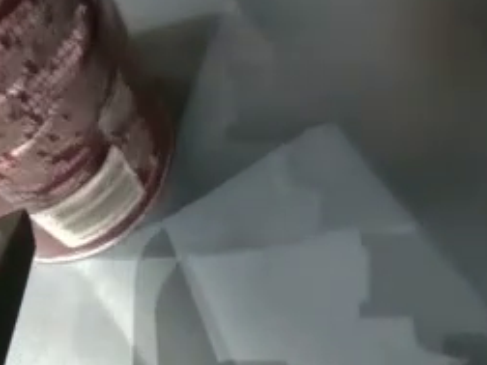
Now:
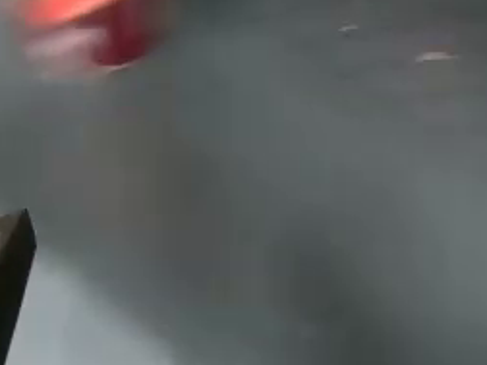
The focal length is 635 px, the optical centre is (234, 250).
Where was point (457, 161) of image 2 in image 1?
out of view
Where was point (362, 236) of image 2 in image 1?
out of view
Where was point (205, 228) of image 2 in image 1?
out of view
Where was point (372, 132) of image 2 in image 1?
out of view
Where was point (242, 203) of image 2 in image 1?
out of view
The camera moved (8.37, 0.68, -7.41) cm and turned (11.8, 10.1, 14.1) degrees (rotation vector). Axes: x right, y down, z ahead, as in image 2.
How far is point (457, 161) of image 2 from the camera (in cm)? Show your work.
In image 1: out of view, so can't triangulate
Estimated depth ≈ 29.8 cm
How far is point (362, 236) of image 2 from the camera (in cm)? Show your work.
In image 1: out of view, so can't triangulate
Estimated depth ≈ 28.7 cm
